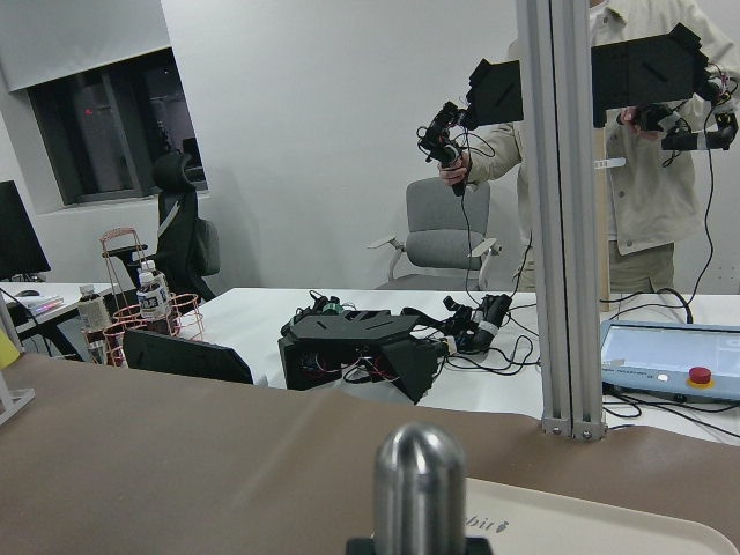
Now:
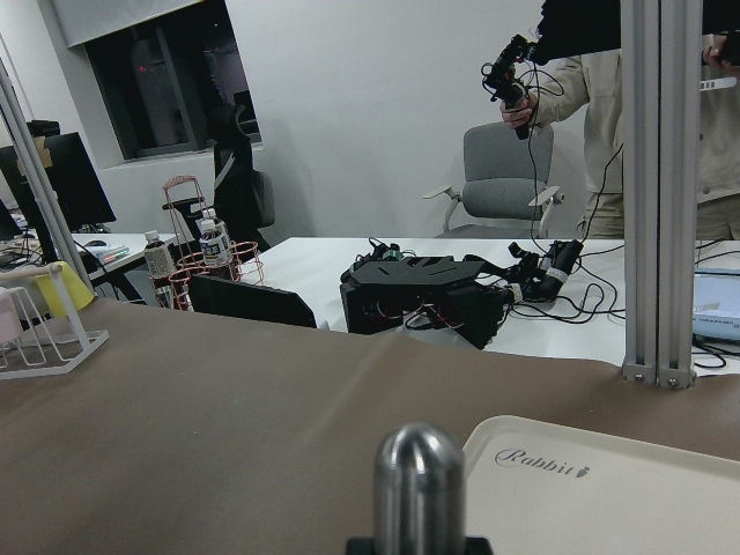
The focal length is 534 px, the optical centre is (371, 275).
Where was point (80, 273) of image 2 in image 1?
[6, 327]
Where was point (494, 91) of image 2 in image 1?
[429, 153]
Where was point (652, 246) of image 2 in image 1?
[561, 308]
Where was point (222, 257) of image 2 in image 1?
[160, 310]
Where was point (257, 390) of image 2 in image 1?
[187, 451]
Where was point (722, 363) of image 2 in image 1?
[637, 412]
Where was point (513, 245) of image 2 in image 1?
[448, 299]
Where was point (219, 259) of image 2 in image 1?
[156, 312]
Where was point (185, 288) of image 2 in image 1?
[120, 342]
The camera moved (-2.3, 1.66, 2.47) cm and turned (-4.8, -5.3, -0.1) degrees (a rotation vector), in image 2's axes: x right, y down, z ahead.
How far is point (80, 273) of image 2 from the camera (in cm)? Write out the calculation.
In image 1: (6, 327)
Lens distortion: small
Corrected for the turn = (6, 327) rotated by (4.8, 5.3, 0.1) degrees = (76, 280)
Parallax in y = 280 − 273 = 7 px, too small to triangulate
Depth ≈ 120.8 cm
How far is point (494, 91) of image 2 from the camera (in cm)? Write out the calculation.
In image 1: (429, 153)
Lens distortion: small
Corrected for the turn = (429, 153) rotated by (4.8, 5.3, 0.1) degrees = (482, 103)
Parallax in x = 482 − 494 = -12 px
Pixels from centre = 482 − 371 = 111 px
Depth = (focal length × move right − pixels from centre × move ahead) ÷ parallax = (534 × (-2.3) − 111 × 2.47) ÷ (-12) = (-1228.2 − 274.17) ÷ (-12) = -1502.37 ÷ (-12) = 125.2 cm
